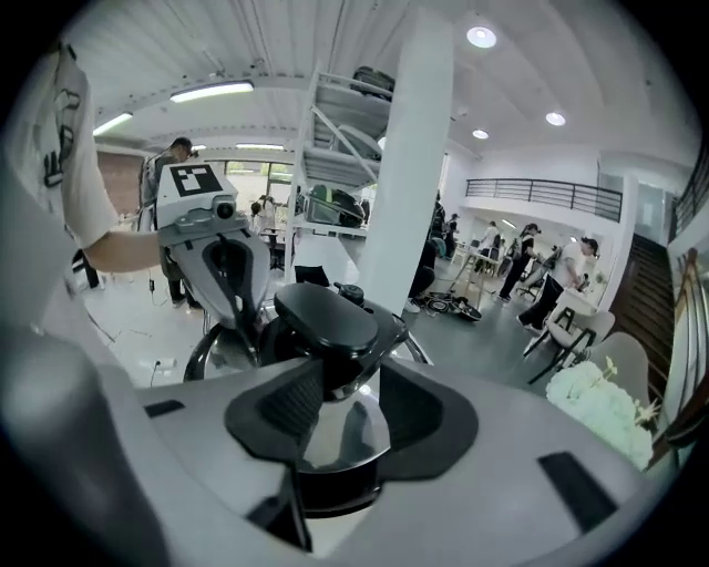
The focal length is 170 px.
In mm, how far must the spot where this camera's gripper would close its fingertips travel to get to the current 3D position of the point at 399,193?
783

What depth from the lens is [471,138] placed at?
4.117 metres

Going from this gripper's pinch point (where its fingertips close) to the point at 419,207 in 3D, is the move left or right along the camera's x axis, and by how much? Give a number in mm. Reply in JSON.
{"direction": "right", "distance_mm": 328}

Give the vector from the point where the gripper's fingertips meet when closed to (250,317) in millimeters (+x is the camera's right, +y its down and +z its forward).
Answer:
(-73, -21, 12)

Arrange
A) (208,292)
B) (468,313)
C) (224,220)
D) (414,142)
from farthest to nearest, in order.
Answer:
(468,313)
(414,142)
(224,220)
(208,292)

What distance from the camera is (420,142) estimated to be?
0.622m

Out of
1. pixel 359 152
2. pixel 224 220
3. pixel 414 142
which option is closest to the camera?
pixel 224 220

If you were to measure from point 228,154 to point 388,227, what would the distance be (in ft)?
20.319

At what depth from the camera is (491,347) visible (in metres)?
1.308

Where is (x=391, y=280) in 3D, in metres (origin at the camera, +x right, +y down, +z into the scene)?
(0.209, 0.022, 0.884)

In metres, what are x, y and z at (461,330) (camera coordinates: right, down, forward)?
(1.140, 0.567, 1.534)

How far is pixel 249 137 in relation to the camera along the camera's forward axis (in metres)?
3.060

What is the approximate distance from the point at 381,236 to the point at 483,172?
7.545 meters

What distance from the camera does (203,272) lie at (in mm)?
115

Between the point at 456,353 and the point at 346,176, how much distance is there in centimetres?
180.3

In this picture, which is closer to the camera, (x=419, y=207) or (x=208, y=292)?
(x=208, y=292)

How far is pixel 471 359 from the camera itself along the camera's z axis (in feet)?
3.770

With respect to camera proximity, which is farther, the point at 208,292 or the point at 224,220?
the point at 224,220

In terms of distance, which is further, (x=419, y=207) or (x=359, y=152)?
(x=359, y=152)

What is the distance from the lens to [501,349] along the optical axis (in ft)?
4.189

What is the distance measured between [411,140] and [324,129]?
1.025m

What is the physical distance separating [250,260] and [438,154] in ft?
2.995

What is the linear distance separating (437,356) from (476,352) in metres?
0.446

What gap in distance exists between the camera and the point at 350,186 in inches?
71.22

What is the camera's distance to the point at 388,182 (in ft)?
2.391

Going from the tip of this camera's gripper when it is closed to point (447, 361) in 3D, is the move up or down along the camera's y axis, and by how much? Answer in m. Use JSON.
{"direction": "down", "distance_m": 0.614}

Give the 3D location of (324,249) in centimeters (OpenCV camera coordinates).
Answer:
(-36.3, -34.1, 209.3)
